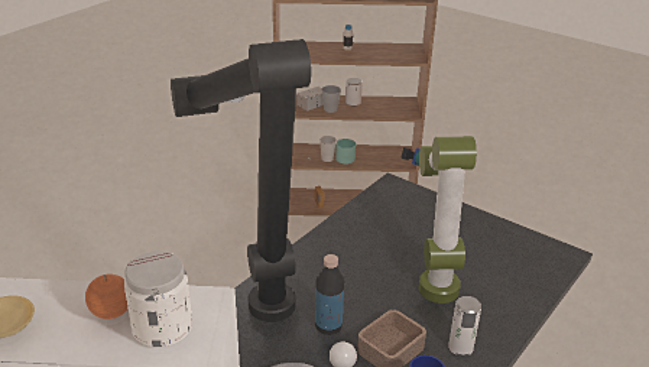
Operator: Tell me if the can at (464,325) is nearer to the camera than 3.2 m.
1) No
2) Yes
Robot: 2
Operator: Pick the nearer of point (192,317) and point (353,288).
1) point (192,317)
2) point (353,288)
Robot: 1
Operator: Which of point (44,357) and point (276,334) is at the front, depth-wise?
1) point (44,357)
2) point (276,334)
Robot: 1
